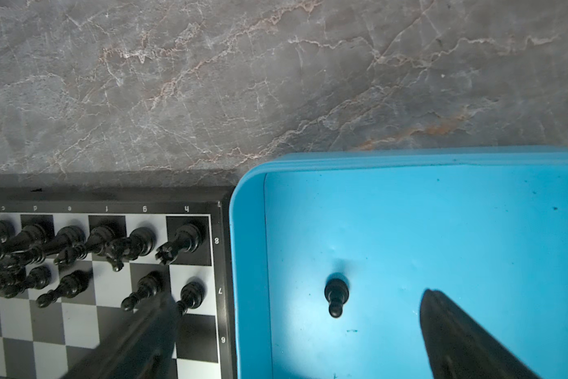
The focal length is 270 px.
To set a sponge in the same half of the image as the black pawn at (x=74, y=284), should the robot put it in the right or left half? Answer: left
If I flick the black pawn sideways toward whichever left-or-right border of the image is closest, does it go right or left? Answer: left
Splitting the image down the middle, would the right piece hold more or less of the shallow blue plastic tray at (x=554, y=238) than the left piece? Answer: more
